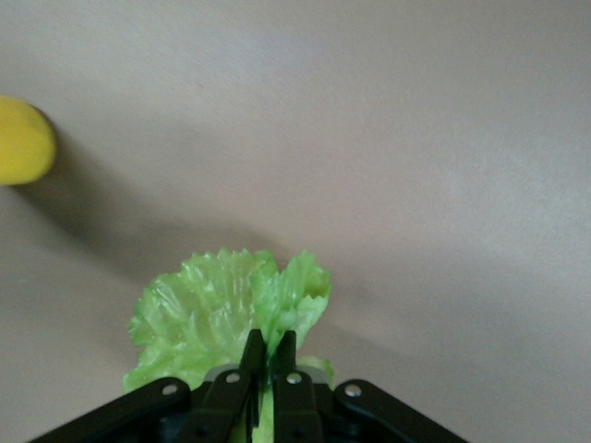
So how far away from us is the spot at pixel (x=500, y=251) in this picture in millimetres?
197
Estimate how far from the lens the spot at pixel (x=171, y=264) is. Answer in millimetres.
205
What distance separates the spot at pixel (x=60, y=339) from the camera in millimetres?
217
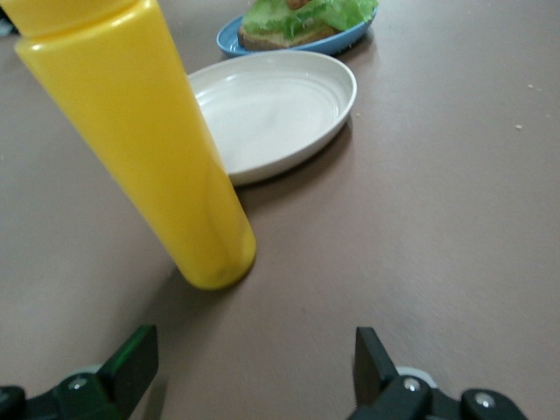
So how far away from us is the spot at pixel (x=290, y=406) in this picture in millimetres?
142
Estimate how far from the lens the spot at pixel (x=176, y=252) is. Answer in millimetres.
169
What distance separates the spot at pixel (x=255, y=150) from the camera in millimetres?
269
